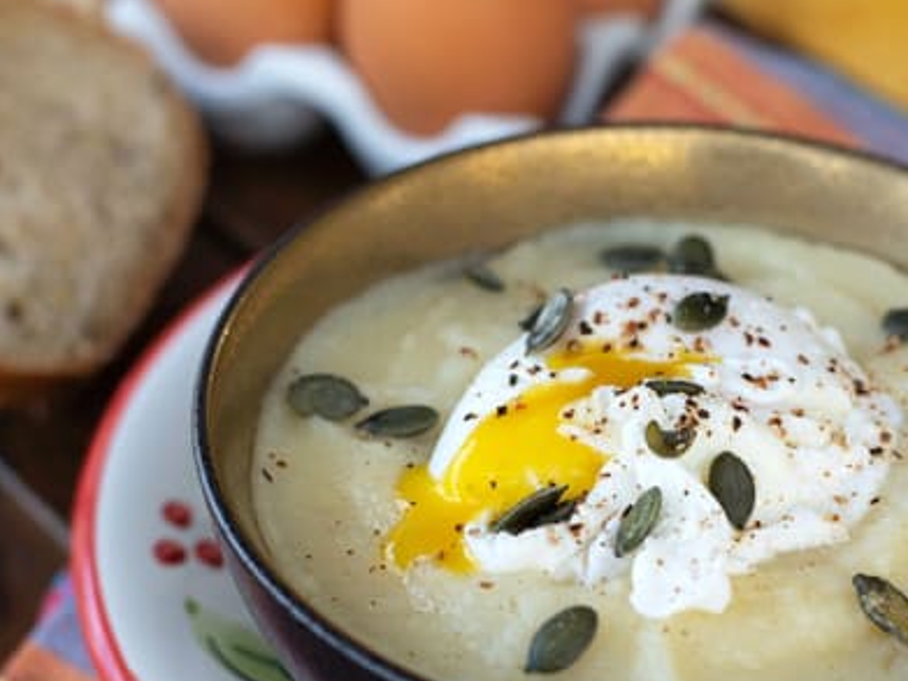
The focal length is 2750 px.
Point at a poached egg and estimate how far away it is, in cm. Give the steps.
Location: (651, 438)
Endpoints: (400, 493), (892, 400)
Span in the image = sqrt((892 - 400)^2 + (493 - 400)^2) = 501 px
Real span ≈ 8.0 cm
Depth = focal length * real span / span in the image = 2750 * 8.0 / 501 = 43.9 cm
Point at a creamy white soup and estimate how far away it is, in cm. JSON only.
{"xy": [693, 479], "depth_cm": 42.8}
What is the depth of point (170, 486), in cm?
49.5
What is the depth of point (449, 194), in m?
0.503
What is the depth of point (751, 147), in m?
0.512
